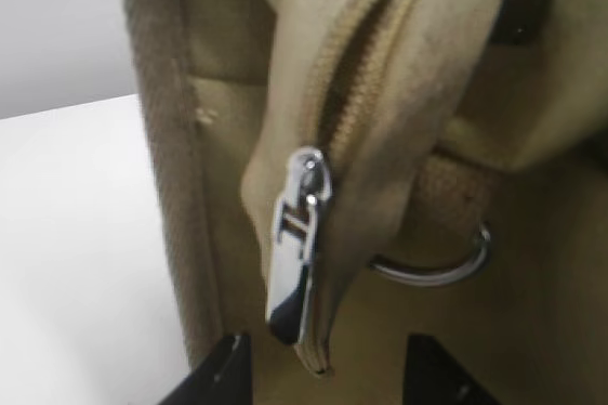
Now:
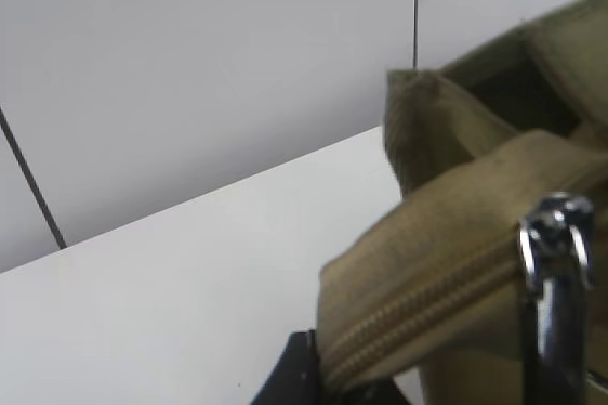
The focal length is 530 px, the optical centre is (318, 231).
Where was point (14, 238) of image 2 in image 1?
out of view
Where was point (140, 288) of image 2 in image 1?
out of view
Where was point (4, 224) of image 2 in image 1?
out of view
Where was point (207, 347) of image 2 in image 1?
out of view
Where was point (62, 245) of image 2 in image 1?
out of view
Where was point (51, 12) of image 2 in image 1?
out of view
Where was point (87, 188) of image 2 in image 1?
out of view
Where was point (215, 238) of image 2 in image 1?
out of view
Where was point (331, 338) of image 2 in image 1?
on the gripper
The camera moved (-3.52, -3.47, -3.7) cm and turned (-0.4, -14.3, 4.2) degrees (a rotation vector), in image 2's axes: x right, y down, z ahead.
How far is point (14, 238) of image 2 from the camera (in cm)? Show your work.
Same point in image 1: out of view, so can't triangulate
Estimated depth ≈ 41.6 cm
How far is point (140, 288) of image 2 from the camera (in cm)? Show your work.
Same point in image 1: out of view, so can't triangulate
Estimated depth ≈ 36.5 cm
